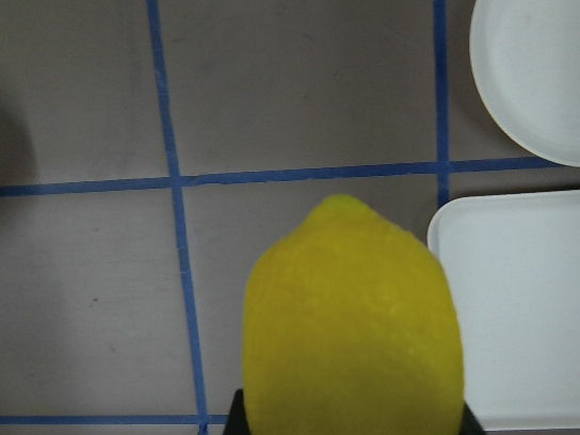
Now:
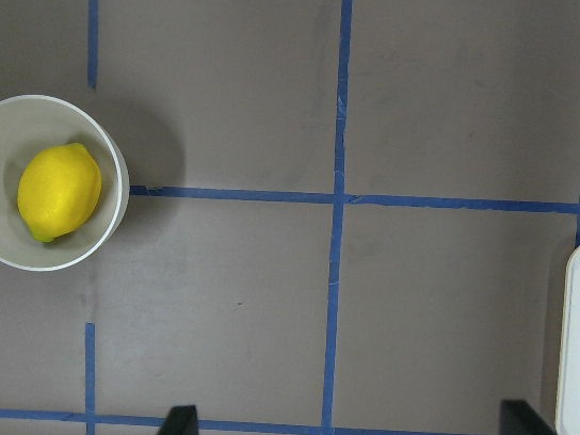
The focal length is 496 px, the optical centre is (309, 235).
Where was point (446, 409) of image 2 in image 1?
hidden
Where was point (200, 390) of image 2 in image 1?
[73, 388]
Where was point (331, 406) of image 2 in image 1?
[203, 395]
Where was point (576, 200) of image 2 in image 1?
[434, 158]
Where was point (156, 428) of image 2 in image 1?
[39, 425]
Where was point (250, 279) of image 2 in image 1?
[100, 275]
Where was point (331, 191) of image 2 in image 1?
[166, 174]
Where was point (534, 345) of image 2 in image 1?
hidden
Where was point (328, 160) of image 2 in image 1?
[158, 141]
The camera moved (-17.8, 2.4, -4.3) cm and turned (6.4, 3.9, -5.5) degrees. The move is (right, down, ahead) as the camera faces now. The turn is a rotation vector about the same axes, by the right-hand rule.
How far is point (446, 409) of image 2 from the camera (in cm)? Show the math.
Same point in image 1: hidden, so can't triangulate
Depth by eye ≈ 50.5 cm
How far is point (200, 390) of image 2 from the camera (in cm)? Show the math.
Same point in image 1: (73, 388)
Lens distortion: small
With the camera's turn undone = (73, 388) rotated by (-6.4, -3.9, 5.5) degrees = (2, 431)
Shift in x = 2 - 200 = -198 px
Pixels from centre = 2 - 309 = -307 px
Depth = (focal length * move right - pixels from centre * move ahead) / shift = (496 * (-17.8) - (-307) * (-4.3)) / (-198) = (-8828.8 - 1320.1) / (-198) = -10148.9 / (-198) = 51.3 cm
